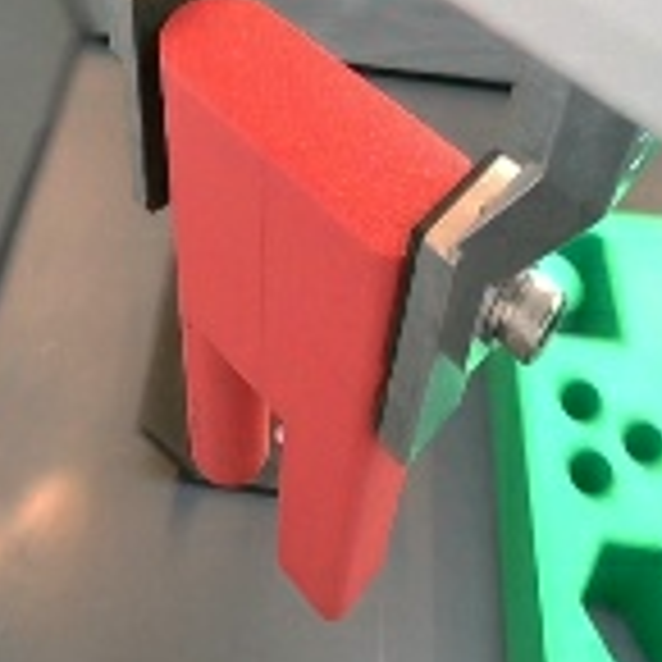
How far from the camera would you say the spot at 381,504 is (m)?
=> 0.17
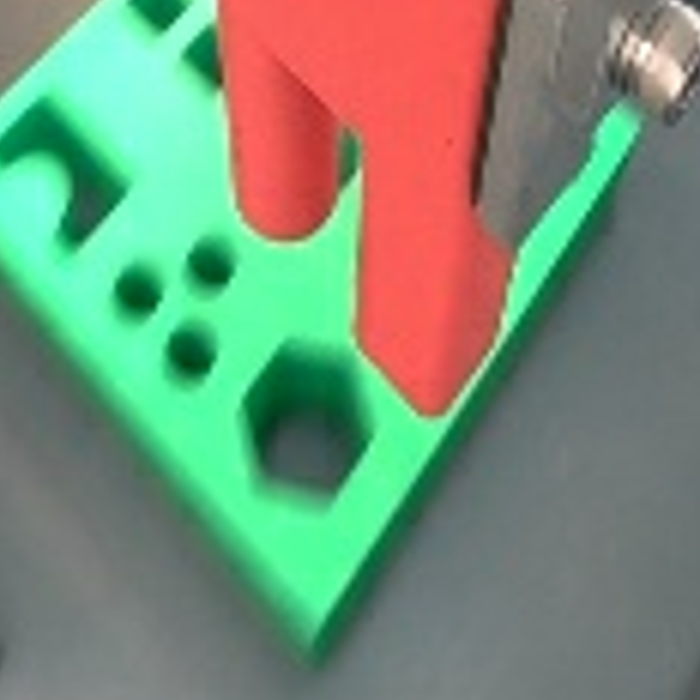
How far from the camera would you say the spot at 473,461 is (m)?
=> 0.43
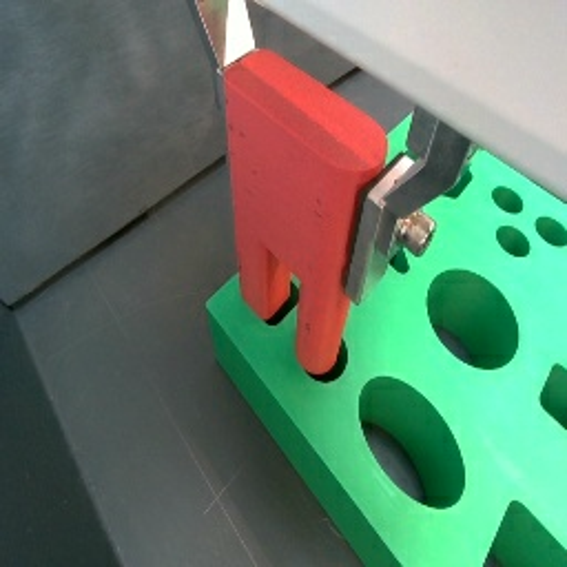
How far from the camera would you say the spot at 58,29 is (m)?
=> 0.26
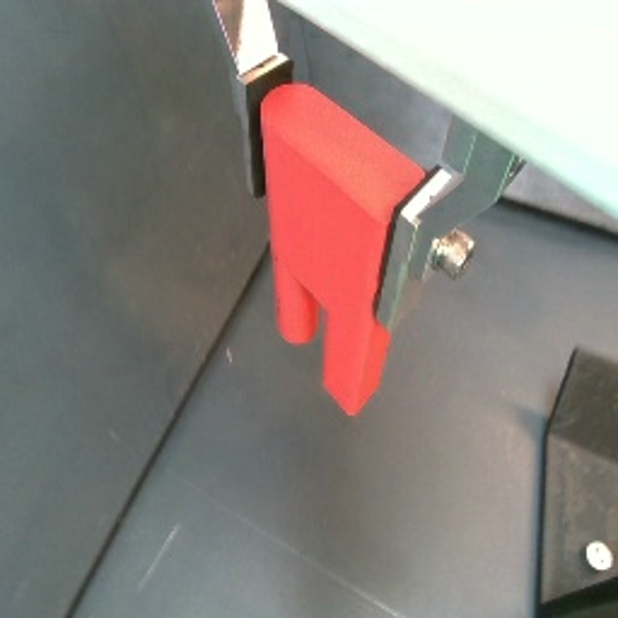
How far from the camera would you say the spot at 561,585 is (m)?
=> 0.18
